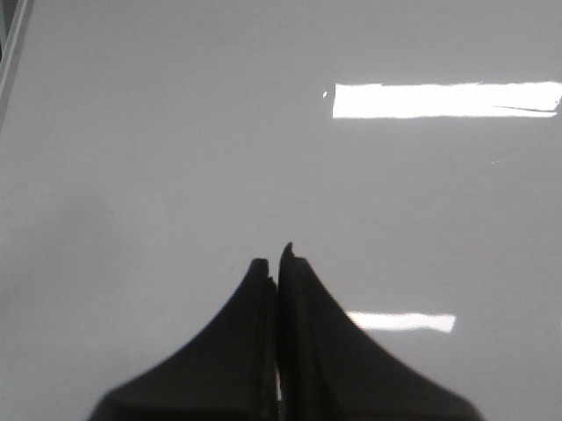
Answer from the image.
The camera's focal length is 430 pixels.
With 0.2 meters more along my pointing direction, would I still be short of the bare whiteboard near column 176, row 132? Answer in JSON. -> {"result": true}
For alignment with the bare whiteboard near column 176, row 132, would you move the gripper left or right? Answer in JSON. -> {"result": "left"}
